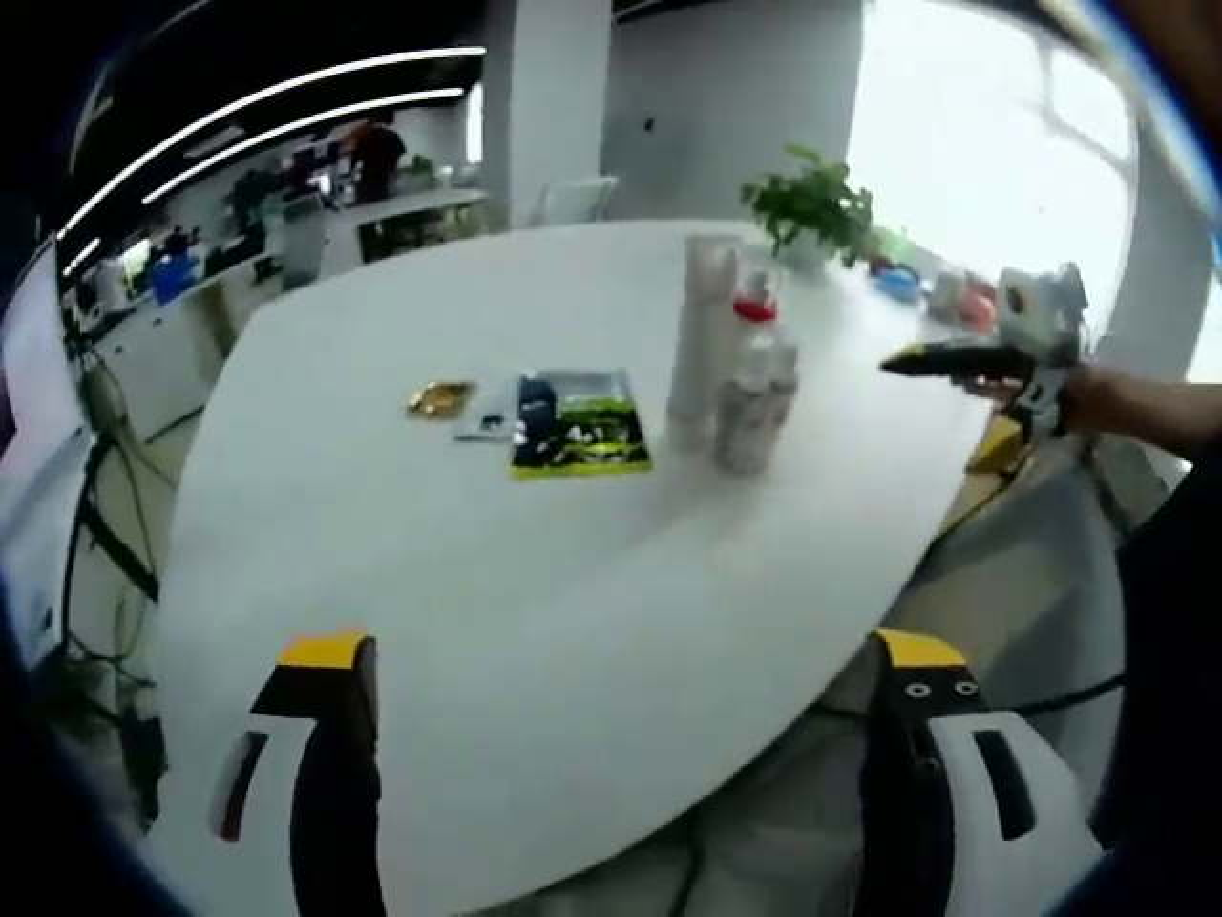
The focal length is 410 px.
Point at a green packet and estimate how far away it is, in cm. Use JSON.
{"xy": [579, 421], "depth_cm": 38.3}
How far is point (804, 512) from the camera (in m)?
0.32
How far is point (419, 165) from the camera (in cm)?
273.8
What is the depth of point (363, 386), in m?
0.42
